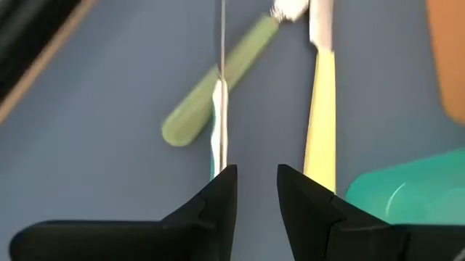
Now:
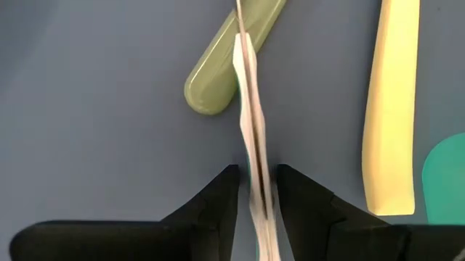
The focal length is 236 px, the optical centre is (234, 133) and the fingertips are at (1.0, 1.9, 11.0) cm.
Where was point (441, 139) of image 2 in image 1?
[356, 175]
